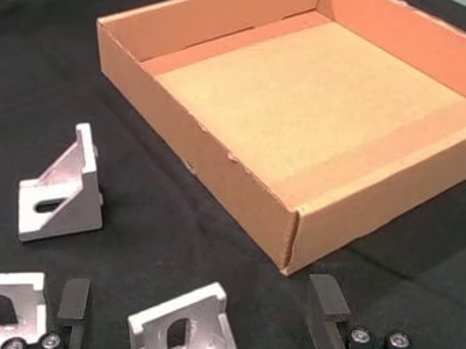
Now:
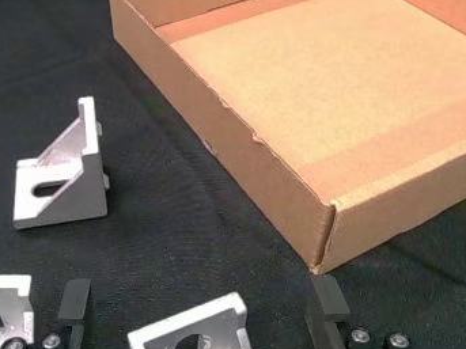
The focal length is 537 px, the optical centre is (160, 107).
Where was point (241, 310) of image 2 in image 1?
[221, 296]
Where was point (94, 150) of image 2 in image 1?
[92, 168]
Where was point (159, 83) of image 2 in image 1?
[144, 112]
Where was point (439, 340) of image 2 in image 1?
[389, 325]
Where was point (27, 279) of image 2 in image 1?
[41, 275]
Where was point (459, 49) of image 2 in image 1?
[408, 80]
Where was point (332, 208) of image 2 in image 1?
[296, 214]
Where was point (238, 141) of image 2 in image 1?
[215, 161]
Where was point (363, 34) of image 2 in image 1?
[324, 67]
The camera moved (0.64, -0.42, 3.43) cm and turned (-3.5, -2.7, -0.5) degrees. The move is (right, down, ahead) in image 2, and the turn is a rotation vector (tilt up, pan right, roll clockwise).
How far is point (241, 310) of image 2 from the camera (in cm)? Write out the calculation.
Same point in image 1: (221, 296)
Lens distortion: small
With the camera's turn undone = (221, 296) rotated by (3.5, 2.7, 0.5) degrees = (244, 262)
Parallax in y = 262 - 310 = -48 px
Pixels from centre = 262 - 107 = 155 px
Depth = (focal length * move down - pixels from centre * move ahead) / parallax = (537 * (-0.42) - 155 * 3.43) / (-48) = (-225.54 - 531.65) / (-48) = -757.19 / (-48) = 15.8 cm
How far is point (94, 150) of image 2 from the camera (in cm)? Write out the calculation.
Same point in image 1: (92, 168)
Lens distortion: small
With the camera's turn undone = (92, 168) rotated by (3.5, 2.7, 0.5) degrees = (117, 134)
Parallax in x = 117 - 94 = 23 px
Pixels from centre = 117 - 160 = -43 px
Depth = (focal length * move right - pixels from centre * move ahead) / parallax = (537 * 0.64 - (-43) * 3.43) / 23 = (343.68 - (-147.49)) / 23 = 491.17 / 23 = 21.4 cm
